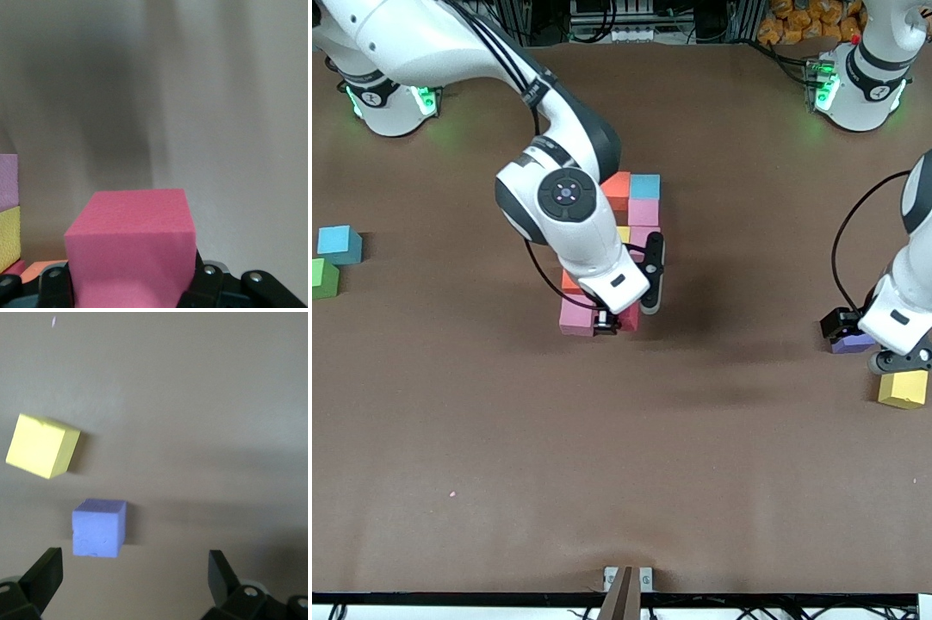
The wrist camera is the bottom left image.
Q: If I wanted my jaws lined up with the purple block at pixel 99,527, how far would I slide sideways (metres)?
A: 0.057 metres to the left
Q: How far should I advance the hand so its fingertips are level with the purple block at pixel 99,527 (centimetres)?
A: 15.1 centimetres
